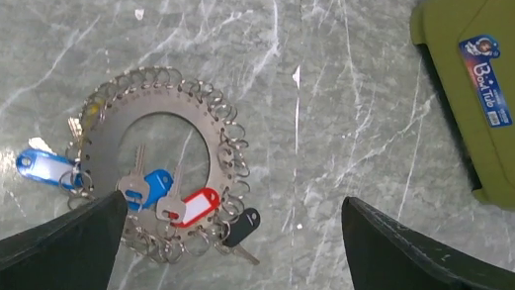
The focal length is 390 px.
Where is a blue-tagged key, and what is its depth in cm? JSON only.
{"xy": [44, 167], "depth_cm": 28.7}
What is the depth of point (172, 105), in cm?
33.9
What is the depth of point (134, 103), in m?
0.319
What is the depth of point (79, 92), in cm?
30.8
